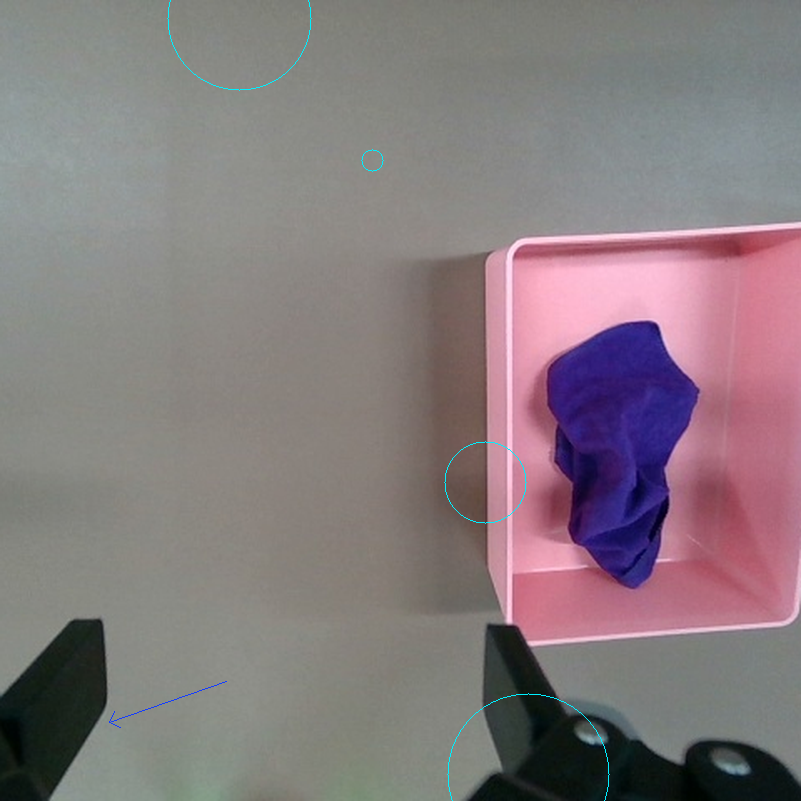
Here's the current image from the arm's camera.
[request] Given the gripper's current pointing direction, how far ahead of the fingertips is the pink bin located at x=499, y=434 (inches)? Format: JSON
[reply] {"result_in": 14.2}
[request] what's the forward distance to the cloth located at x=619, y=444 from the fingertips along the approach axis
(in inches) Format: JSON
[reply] {"result_in": 14.1}
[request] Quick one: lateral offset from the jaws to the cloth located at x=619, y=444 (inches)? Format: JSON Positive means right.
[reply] {"right_in": 9.4}
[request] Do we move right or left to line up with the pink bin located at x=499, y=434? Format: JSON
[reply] {"result": "right"}
